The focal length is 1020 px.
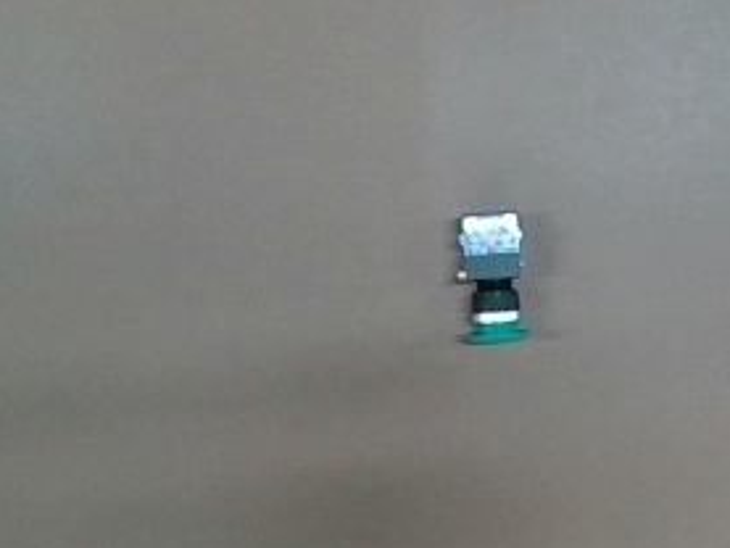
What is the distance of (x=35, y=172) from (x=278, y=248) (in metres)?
0.156

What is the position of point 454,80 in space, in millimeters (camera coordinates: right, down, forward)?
(55, -117, 621)

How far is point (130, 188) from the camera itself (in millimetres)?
662

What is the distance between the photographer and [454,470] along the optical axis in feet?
2.108

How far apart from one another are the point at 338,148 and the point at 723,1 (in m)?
0.250

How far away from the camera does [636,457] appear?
2.042 feet

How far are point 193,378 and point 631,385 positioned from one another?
0.274 metres

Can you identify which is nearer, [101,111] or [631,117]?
[631,117]

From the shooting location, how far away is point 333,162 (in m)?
0.638

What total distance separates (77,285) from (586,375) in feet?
1.054

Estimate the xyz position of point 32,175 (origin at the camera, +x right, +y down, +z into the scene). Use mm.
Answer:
(-200, -60, 671)

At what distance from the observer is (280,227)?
2.124 ft

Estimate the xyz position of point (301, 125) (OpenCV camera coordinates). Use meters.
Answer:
(-0.036, -0.091, 0.639)

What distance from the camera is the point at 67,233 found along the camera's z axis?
0.671 m

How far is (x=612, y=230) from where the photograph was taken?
613mm

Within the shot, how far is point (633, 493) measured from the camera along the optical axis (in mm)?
625

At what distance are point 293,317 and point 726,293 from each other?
269 millimetres

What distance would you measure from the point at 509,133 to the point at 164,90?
0.212m

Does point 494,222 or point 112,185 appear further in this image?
point 112,185

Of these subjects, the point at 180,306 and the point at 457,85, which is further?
the point at 180,306

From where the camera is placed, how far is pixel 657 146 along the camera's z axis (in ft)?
1.979
